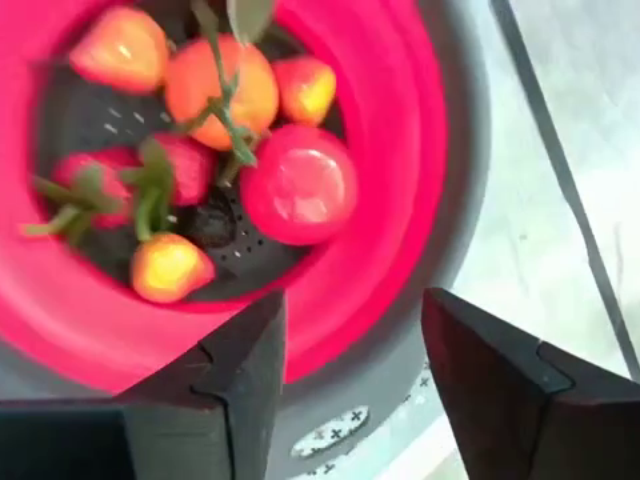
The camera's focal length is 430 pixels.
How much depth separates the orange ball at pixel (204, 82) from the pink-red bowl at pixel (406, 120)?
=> 28 mm
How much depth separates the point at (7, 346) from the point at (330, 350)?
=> 55 mm
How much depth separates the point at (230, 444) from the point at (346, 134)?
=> 149 mm
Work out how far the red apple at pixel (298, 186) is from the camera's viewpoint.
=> 185 mm
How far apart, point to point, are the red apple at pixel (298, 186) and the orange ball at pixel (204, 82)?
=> 55 mm
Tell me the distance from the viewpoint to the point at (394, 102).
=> 193 mm
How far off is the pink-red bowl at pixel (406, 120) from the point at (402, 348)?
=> 98 mm
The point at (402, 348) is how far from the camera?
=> 174 mm
